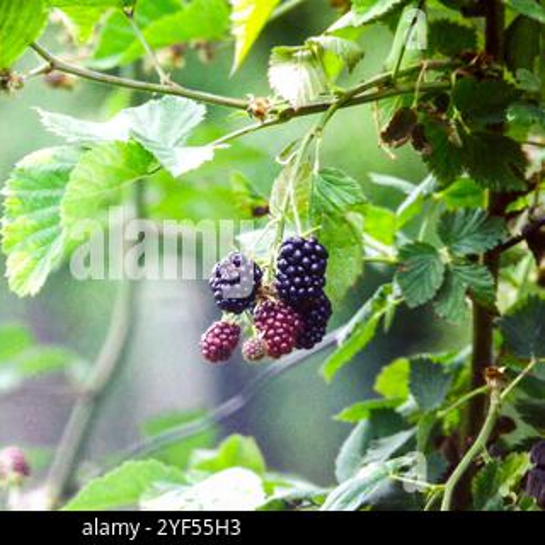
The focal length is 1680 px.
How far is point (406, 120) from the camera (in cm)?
65.8
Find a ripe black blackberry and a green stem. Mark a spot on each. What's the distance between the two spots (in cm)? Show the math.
Ripe black blackberry: pixel (300, 269), depth ≈ 59.1 cm
Green stem: pixel (138, 82), depth ≈ 63.5 cm
Offset across the image ≈ 9.1 cm
Depth offset = 63.5 - 59.1 = 4.4 cm
Distance = sqrt(offset across the image^2 + depth offset^2) = sqrt(9.1^2 + 4.4^2) = 10.1 cm
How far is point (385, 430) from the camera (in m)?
0.75
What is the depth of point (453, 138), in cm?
66.2
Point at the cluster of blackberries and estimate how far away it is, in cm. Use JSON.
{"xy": [269, 304], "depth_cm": 60.3}
